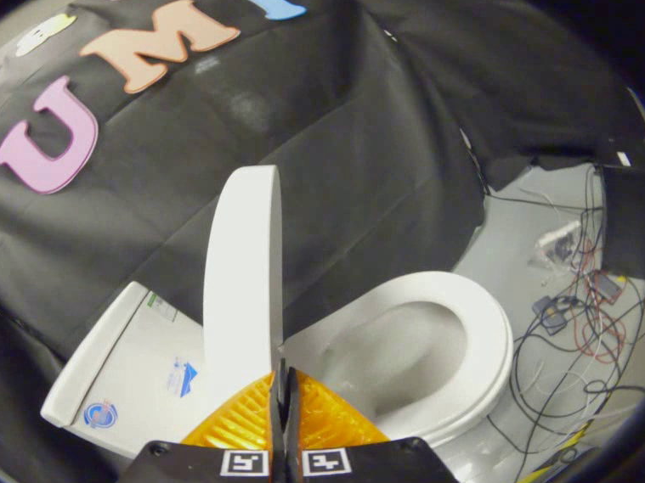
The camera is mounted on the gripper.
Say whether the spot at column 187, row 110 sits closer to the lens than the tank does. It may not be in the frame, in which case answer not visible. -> no
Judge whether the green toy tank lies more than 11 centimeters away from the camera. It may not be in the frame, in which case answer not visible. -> not visible
